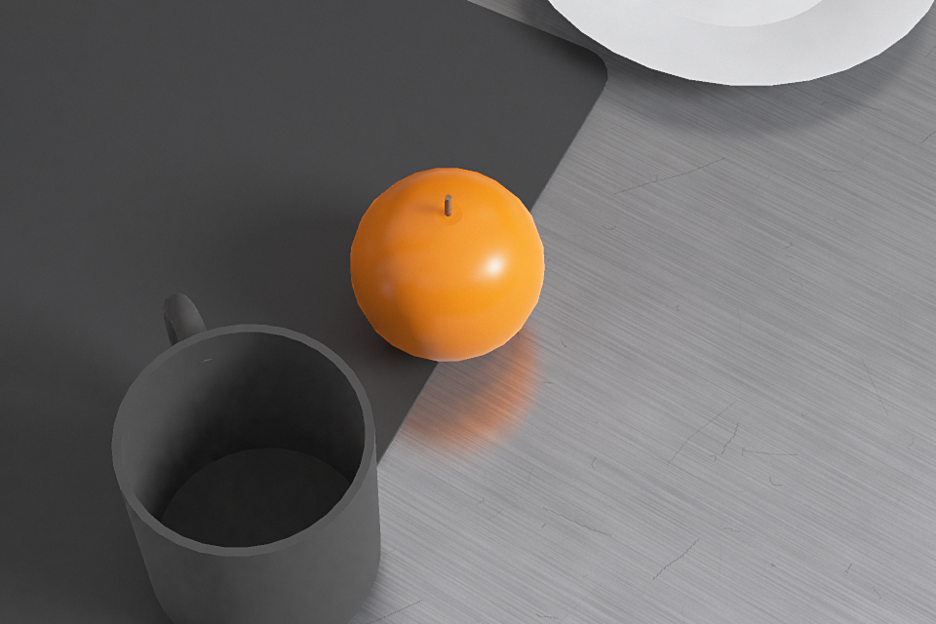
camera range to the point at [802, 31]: 76.6 cm
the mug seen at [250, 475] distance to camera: 65.5 cm
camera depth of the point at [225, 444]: 65.2 cm
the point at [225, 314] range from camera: 69.6 cm
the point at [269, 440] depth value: 65.6 cm
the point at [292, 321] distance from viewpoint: 69.5 cm
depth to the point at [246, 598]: 57.6 cm
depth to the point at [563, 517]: 65.6 cm
